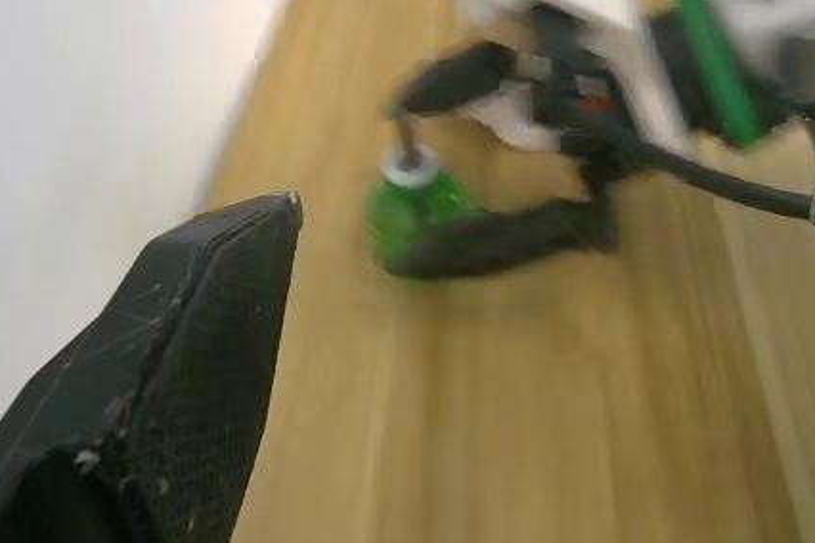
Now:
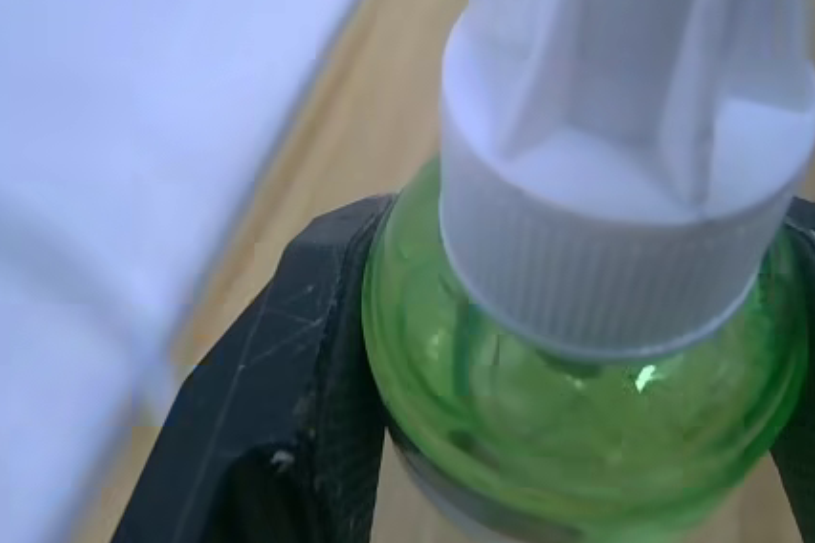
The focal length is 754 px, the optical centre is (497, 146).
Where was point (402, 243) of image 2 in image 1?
moved
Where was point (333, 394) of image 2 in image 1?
on the gripper
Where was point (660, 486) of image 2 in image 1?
moved
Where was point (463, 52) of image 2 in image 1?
moved
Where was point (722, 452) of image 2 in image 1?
moved
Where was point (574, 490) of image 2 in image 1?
moved
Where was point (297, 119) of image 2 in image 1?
hidden
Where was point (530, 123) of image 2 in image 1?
moved
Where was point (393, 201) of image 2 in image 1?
moved
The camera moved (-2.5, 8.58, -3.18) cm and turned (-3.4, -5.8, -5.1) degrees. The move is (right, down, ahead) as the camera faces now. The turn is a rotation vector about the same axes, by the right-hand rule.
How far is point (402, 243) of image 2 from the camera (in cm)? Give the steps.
Same point in image 1: it moved, so can't triangulate
Estimated depth ~ 7.0 cm
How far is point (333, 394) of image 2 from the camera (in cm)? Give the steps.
Same point in image 1: it moves with the camera, so can't triangulate
Estimated depth ~ 6.1 cm
